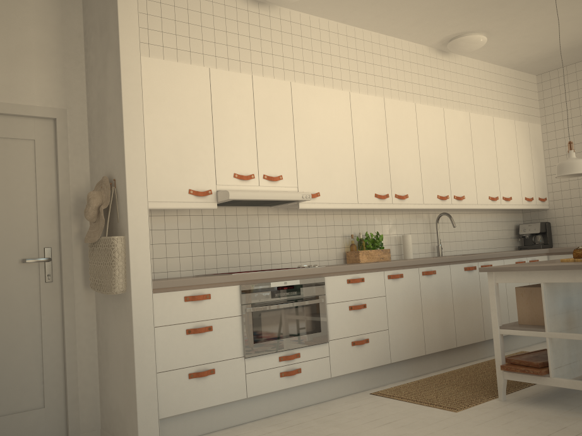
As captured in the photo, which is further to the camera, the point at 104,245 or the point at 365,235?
the point at 365,235

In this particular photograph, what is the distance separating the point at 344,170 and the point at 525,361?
1.90 meters

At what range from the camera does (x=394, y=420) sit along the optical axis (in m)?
3.34

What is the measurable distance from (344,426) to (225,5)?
2.89 m

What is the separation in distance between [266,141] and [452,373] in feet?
7.71

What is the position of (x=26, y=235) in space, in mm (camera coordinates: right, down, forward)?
(-1576, 102, 3334)

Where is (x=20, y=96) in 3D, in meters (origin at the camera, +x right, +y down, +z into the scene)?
(-1.62, -0.73, 3.36)

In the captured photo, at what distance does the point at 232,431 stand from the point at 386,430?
2.97 feet

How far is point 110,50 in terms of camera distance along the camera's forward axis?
324 cm

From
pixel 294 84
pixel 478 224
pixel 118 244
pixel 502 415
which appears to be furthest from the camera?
pixel 478 224

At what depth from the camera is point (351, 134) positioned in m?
4.52

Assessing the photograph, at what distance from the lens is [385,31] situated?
4.82m

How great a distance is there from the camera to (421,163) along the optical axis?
501cm

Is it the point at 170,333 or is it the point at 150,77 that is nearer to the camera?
the point at 170,333

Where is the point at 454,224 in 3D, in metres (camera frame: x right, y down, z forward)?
(1.54, 0.07, 5.29)

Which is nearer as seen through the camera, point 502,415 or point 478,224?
point 502,415

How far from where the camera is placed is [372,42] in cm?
479

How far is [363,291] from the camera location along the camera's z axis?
13.5 ft

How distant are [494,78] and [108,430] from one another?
4919 mm

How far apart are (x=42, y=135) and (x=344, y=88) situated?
2314 millimetres

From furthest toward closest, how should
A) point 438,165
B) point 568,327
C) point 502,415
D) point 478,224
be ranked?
point 478,224, point 438,165, point 568,327, point 502,415

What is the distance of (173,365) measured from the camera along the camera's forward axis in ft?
10.4

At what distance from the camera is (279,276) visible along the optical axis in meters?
3.65
